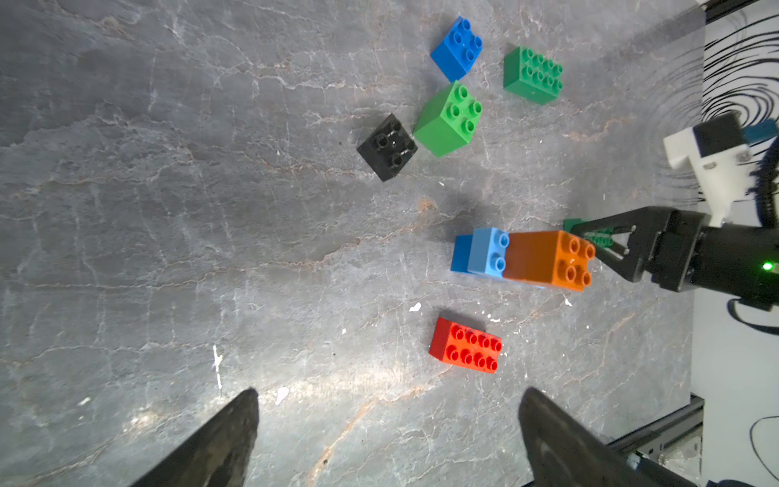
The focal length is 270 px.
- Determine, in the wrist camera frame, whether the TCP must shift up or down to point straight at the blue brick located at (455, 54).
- Up
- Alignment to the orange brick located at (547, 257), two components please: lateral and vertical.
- Right 10.0 cm, up 0.6 cm
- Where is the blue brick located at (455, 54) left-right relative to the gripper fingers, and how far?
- Right 5.7 cm
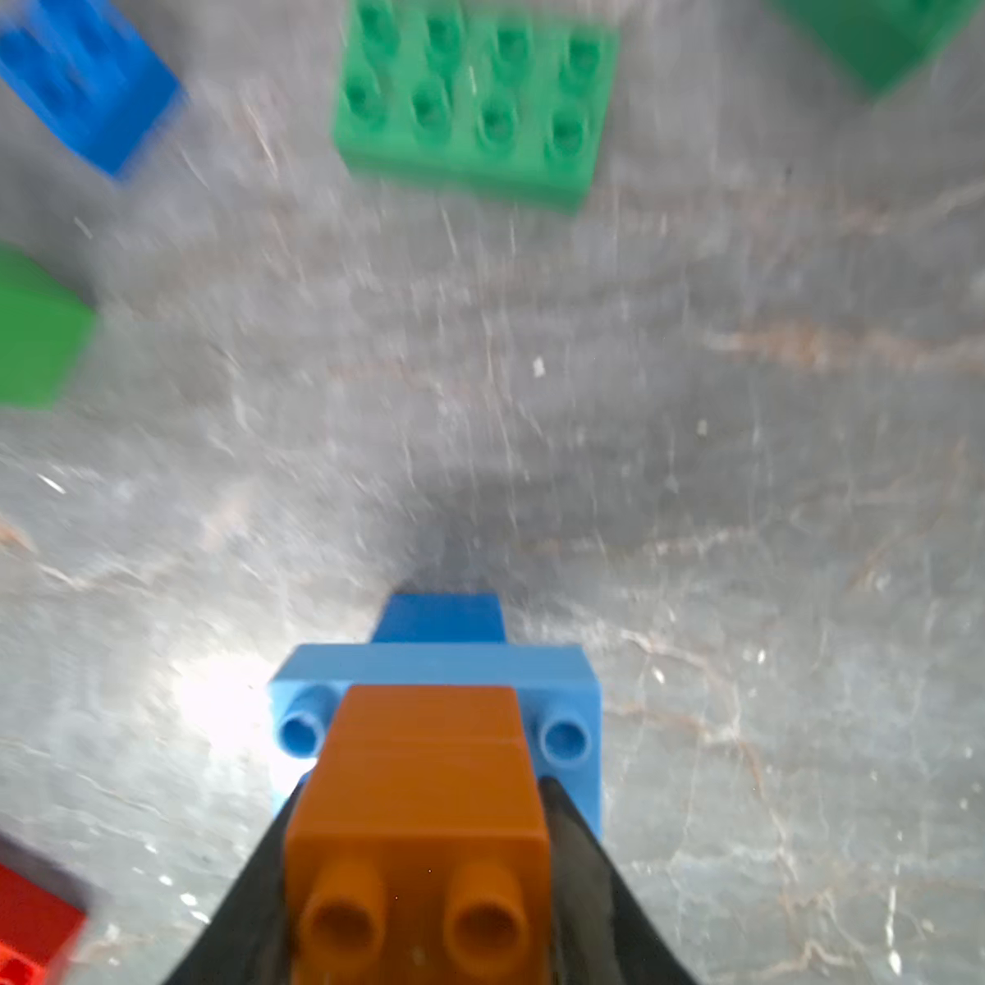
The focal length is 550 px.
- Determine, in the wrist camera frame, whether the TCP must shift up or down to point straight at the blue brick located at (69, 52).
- Up
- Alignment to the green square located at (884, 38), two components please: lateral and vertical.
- Right 10.3 cm, up 11.8 cm
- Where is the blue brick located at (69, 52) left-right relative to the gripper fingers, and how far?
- Left 9.0 cm
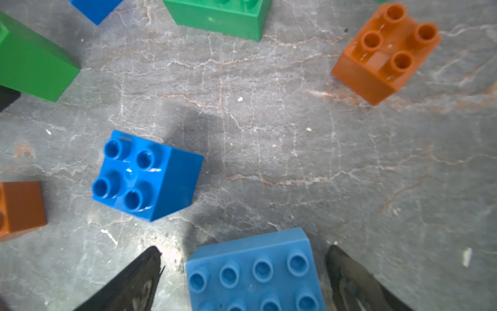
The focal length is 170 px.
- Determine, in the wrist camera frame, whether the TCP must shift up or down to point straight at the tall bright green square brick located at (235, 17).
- Up
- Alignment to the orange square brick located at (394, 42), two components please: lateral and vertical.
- Right 7.4 cm, up 9.6 cm
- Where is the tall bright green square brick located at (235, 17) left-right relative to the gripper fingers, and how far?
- Left 0.6 cm
